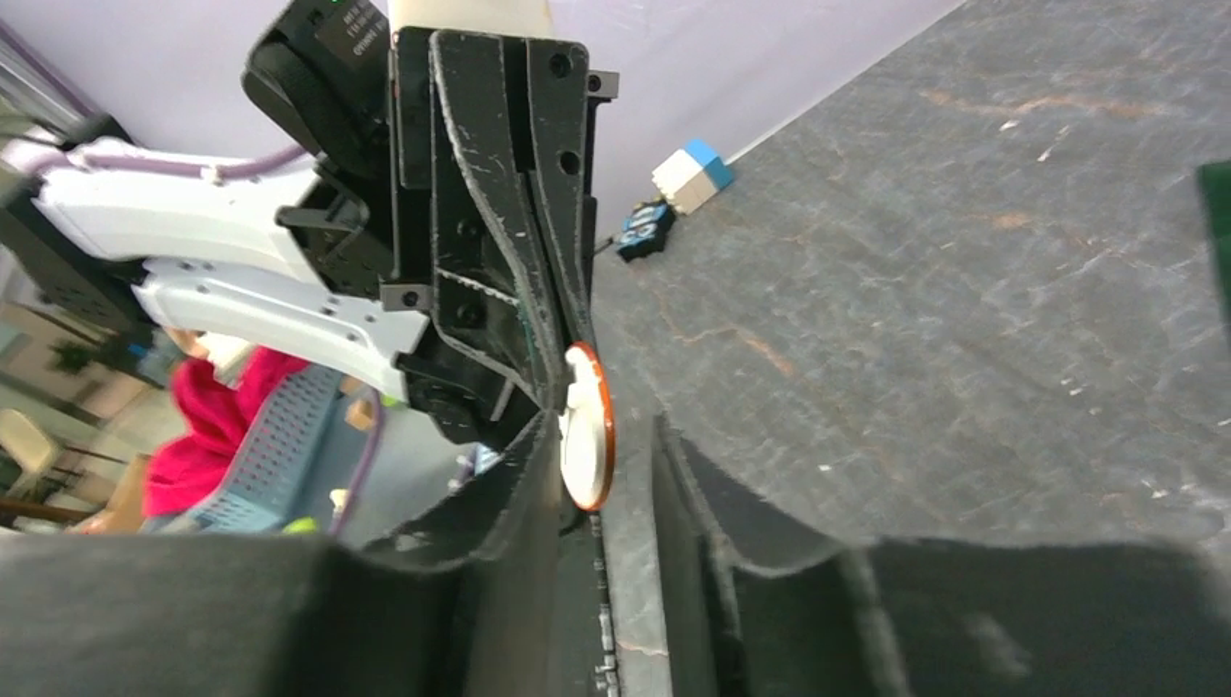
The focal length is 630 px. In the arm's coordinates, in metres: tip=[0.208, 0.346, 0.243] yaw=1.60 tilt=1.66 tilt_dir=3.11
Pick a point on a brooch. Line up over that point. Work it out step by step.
Brooch: pixel (588, 430)
Spot straight below the gripper: (605, 421)
Offset right in the picture ≈ -0.006 m
Offset up in the picture ≈ 0.001 m
Picture right, in the arm's axes = (cos(yaw), sin(yaw)) = (cos(1.60), sin(1.60)) = (-0.029, 1.000)
Picture up, in the arm's axes = (-sin(yaw), cos(yaw)) = (-1.000, -0.029)
Move = offset right · picture right + offset up · picture up = -0.006 · (-0.029, 1.000) + 0.001 · (-1.000, -0.029) = (-0.001, -0.006) m
New position = tip + move = (0.208, 0.346) + (-0.001, -0.006) = (0.207, 0.340) m
Distance to move = √((-0.001)² + (-0.006)²) = 0.006 m
Lined up before the move (within 0.02 m)? 0.006 < 0.02, so yes
